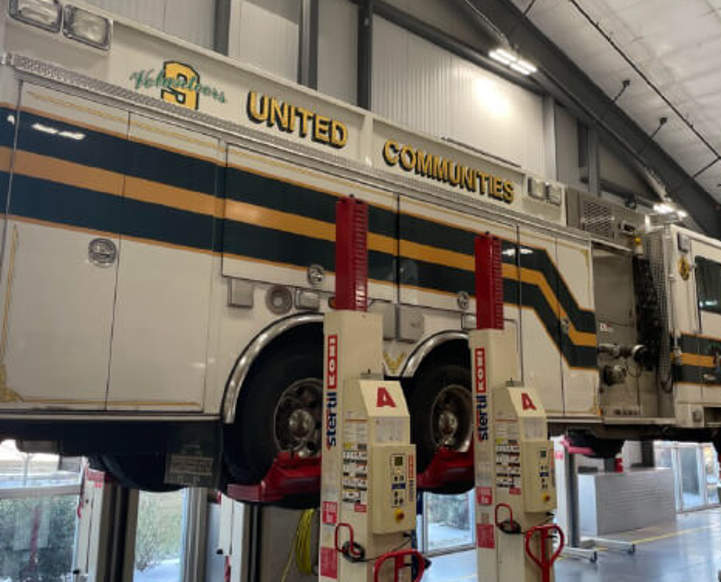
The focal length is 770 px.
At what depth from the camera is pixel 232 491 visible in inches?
178

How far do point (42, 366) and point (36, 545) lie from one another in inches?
227

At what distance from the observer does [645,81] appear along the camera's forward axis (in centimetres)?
1469

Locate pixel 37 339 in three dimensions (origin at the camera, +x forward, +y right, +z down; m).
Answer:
(3.51, -1.43, 0.21)

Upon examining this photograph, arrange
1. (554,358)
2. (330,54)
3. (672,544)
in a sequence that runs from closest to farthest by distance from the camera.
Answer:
(554,358) < (330,54) < (672,544)

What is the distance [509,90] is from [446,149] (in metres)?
8.66

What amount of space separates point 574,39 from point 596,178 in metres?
2.85

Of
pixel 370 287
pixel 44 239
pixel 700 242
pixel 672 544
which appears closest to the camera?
pixel 44 239

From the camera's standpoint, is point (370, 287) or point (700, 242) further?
point (700, 242)

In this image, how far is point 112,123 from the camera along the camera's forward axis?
3.82m

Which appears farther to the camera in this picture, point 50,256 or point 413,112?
point 413,112

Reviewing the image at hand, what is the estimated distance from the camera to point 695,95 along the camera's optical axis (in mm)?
14914

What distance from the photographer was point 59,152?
362 centimetres

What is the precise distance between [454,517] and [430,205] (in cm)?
864

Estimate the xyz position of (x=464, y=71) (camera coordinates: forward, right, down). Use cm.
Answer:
(1272, 174, -364)

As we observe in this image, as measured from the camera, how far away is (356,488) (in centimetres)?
397

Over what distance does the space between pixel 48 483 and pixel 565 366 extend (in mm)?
5653

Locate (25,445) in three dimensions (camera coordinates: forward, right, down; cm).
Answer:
(434, -183, 84)

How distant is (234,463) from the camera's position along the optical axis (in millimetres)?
4370

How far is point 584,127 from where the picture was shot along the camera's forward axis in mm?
15467

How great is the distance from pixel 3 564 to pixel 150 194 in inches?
236

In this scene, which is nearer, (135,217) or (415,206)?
(135,217)

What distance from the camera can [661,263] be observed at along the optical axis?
7.68 metres
